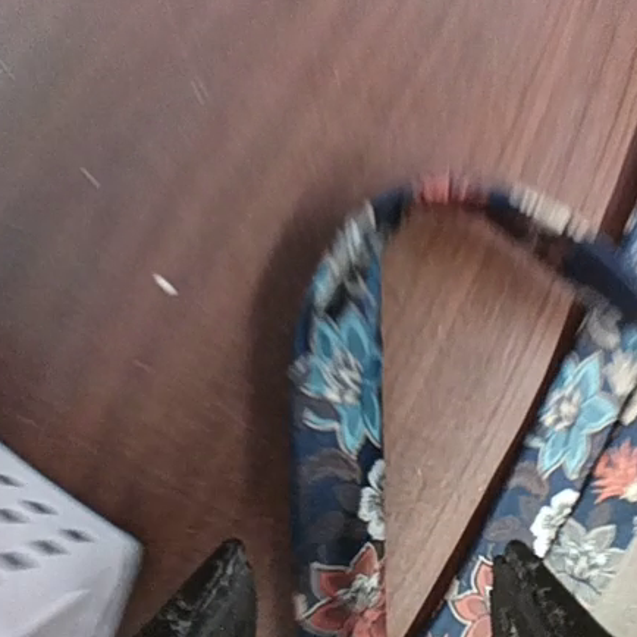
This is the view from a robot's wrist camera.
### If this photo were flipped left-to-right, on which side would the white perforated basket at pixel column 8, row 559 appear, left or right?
right

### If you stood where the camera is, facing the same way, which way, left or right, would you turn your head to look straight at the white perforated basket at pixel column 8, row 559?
left

